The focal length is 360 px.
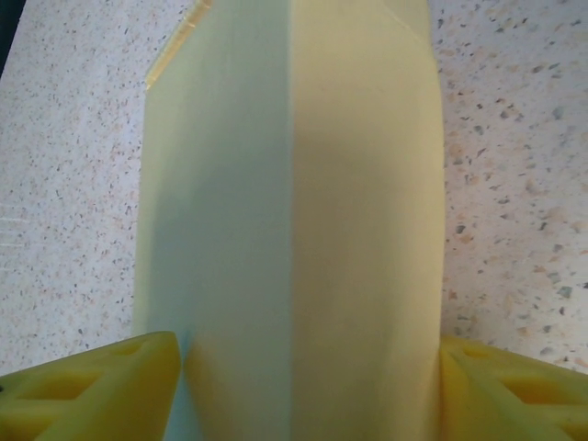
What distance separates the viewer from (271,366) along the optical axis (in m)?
0.067

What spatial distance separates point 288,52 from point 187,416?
0.092m

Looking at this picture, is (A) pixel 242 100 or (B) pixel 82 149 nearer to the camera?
(A) pixel 242 100

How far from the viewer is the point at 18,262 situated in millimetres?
282

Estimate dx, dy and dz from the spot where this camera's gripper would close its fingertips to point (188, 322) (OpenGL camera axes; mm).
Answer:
(-30, 6, -6)

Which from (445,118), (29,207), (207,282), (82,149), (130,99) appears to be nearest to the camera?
(207,282)

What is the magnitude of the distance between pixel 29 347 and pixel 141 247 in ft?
0.647

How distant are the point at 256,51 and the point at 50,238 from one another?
250 millimetres

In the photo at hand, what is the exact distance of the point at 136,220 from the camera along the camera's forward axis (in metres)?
0.205

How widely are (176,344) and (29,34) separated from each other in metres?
0.360

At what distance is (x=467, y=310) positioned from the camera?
110 mm

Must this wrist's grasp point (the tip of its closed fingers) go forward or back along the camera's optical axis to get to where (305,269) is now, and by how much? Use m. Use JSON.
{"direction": "back", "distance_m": 0.027}

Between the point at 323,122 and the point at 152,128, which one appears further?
the point at 152,128

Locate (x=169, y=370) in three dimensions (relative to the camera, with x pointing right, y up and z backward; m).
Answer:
(-0.031, -0.037, -0.088)

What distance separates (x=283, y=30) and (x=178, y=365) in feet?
0.278

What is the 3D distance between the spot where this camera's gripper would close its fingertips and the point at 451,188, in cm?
7.0

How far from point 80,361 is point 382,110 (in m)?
0.082

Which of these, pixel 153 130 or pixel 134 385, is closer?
pixel 134 385

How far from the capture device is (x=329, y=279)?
0.221 ft

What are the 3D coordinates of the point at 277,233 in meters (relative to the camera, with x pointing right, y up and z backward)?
(-0.003, -0.003, -0.069)

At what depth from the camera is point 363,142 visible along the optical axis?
74 millimetres

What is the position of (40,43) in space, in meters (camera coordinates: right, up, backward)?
(-0.215, 0.150, -0.301)

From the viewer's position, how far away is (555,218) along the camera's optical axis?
100mm

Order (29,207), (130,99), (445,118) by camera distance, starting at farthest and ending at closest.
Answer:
1. (29,207)
2. (130,99)
3. (445,118)

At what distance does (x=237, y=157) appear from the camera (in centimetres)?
8.4

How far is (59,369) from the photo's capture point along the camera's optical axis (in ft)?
0.229

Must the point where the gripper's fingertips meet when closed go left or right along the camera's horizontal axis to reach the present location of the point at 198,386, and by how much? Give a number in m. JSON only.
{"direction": "left", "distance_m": 0.025}
